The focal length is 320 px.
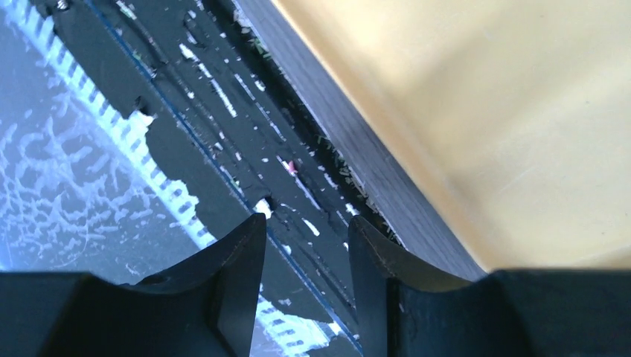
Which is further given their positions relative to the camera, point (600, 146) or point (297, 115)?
point (297, 115)

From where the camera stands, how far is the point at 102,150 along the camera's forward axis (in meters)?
0.238

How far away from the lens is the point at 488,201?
14.9 cm

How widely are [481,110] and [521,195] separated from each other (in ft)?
0.142

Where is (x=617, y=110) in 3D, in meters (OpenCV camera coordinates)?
(0.113, -0.027, 0.118)

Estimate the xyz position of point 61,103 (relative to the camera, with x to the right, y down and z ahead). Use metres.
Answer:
(-0.184, -0.059, 0.234)

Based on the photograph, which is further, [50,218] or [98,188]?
[50,218]

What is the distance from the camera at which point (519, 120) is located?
0.432 ft

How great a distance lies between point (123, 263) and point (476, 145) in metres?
0.301

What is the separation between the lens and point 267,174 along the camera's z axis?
19.3 centimetres

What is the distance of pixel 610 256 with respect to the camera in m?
0.138

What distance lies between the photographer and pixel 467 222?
6.19 inches

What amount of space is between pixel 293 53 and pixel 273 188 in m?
0.078

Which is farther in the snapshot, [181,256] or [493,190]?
[181,256]

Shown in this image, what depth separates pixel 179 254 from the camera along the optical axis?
25.4 cm

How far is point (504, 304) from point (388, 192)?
136mm

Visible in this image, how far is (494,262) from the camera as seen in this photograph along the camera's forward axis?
0.524 ft

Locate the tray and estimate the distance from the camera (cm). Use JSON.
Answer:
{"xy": [521, 111], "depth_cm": 13.0}
